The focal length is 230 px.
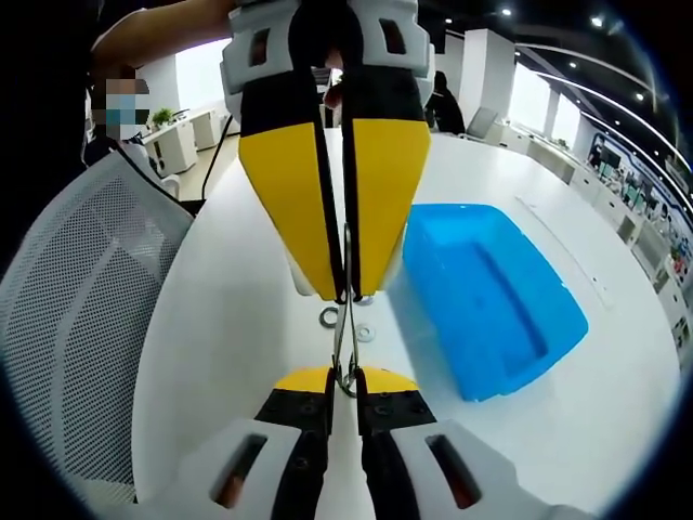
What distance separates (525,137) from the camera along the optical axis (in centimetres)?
187.0

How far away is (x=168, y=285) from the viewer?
0.18 metres

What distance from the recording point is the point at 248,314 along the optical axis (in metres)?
0.17

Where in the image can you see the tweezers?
(344, 325)

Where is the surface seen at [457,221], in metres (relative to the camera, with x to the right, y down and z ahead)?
(0.109, -0.043, 0.210)

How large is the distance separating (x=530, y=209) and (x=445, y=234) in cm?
28.3

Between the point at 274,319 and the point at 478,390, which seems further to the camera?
the point at 274,319

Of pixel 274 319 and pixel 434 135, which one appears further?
pixel 434 135

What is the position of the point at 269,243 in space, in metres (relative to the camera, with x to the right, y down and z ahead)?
(-0.085, -0.023, 0.232)

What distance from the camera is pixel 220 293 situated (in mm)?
182

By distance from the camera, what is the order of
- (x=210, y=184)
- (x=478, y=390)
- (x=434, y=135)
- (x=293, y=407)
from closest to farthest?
(x=293, y=407) → (x=478, y=390) → (x=434, y=135) → (x=210, y=184)

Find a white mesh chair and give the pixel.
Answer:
(76, 325)

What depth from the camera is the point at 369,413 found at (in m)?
0.07

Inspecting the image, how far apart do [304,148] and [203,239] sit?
24.7 cm

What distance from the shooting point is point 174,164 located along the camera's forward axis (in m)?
2.28

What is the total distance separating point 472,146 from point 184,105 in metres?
4.82

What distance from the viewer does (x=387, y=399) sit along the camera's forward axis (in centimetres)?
7.5

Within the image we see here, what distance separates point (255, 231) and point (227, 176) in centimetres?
21.8

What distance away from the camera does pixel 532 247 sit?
164mm
